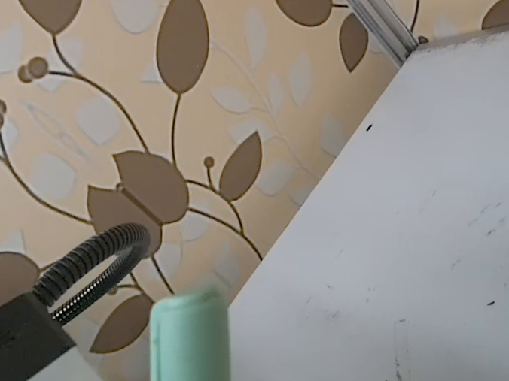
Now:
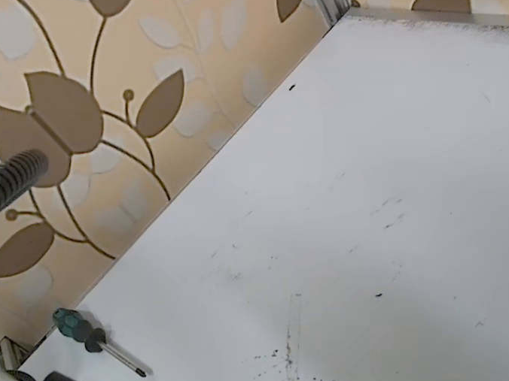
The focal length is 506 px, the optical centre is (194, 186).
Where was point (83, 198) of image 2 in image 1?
[177, 266]
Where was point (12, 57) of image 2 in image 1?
[101, 142]
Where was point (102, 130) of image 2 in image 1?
[187, 198]
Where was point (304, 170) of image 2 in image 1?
[392, 199]
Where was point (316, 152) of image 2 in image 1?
[403, 180]
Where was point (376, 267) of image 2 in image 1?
[484, 275]
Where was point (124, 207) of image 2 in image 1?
[217, 272]
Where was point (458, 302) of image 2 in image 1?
out of view
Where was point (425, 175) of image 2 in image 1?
out of view
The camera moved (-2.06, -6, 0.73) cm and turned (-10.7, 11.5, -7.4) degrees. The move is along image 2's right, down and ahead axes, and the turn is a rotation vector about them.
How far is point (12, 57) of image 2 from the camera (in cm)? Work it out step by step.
Same point in image 1: (101, 142)
Lens distortion: small, but non-square pixels can throw off triangulation
Depth by eye ≈ 66.2 cm
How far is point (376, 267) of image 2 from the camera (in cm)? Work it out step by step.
Same point in image 1: (484, 275)
Lens distortion: small, but non-square pixels can throw off triangulation
Depth by eye ≈ 48.2 cm
